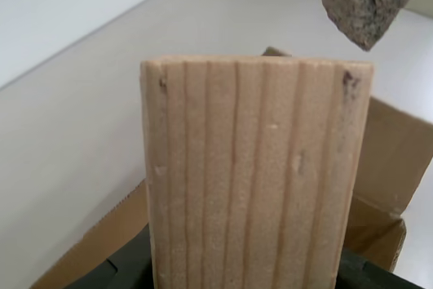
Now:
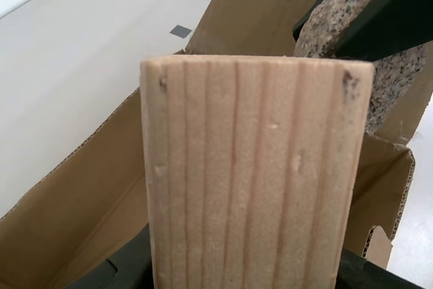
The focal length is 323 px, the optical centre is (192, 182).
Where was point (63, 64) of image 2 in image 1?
[102, 105]
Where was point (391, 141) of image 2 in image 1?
[387, 211]
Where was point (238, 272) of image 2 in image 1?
moved
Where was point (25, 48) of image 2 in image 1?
[70, 87]
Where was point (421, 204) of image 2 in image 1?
[417, 259]
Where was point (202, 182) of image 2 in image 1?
moved
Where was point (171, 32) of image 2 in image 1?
hidden
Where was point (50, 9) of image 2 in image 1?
[92, 52]
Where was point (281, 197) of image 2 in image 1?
moved
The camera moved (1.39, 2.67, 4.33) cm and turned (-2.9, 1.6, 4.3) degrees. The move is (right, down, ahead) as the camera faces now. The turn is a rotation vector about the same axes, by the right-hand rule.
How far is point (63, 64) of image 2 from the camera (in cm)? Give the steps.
In image 1: (102, 105)
Lens distortion: small
Without the rotation = (102, 105) rotated by (2.9, -1.6, -4.3) degrees = (85, 94)
Shift in y = 94 - 64 = 30 px
Pixels from centre = 94 - 182 = -88 px
Depth = (focal length * move down - pixels from centre * move ahead) / shift = (323 * 2.67 - (-88) * 4.33) / 30 = (862.41 - (-381.04)) / 30 = 1243.45 / 30 = 41.4 cm
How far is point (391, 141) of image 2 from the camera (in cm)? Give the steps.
In image 1: (387, 211)
Lens distortion: small
Without the rotation = (387, 211) rotated by (2.9, -1.6, -4.3) degrees = (375, 180)
Shift in y = 180 - 141 = 39 px
Pixels from centre = 180 - 182 = -2 px
Depth = (focal length * move down - pixels from centre * move ahead) / shift = (323 * 2.67 - (-2) * 4.33) / 39 = (862.41 - (-8.66)) / 39 = 871.07 / 39 = 22.3 cm
